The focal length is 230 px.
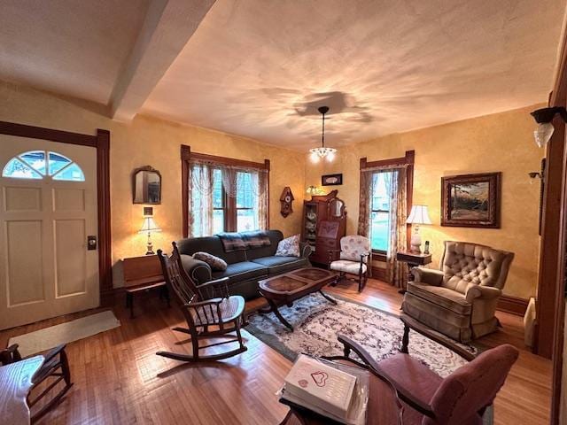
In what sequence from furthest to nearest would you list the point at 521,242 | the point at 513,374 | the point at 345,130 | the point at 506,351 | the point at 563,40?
the point at 345,130 → the point at 521,242 → the point at 513,374 → the point at 563,40 → the point at 506,351

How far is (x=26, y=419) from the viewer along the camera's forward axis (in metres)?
0.94

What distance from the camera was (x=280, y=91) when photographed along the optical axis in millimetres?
2684

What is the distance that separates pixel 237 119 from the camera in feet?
11.8

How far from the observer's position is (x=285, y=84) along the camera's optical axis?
2521 millimetres

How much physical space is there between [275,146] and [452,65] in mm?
3519

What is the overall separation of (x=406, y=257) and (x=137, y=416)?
3.73 meters

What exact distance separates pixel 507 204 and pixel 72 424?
5034 millimetres

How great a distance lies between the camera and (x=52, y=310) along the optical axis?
2879 millimetres

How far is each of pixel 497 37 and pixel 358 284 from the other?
11.9 ft

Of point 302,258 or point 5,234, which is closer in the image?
point 5,234

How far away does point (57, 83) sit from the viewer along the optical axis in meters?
2.58

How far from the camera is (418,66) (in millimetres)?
2158

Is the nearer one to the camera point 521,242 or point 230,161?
point 521,242

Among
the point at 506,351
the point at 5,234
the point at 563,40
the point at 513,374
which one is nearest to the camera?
the point at 506,351

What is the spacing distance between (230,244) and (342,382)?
9.96ft

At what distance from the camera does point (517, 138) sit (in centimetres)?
312

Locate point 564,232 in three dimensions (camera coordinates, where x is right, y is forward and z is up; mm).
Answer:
(1561, 1293, -111)

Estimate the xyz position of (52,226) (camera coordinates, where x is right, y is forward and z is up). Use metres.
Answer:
(-2.83, 2.86, -0.17)

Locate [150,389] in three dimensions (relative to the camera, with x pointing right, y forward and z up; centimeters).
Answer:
(-104, 182, -138)

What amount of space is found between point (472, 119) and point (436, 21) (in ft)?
8.26

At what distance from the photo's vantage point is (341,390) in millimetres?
1126

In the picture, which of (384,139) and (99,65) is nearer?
(99,65)
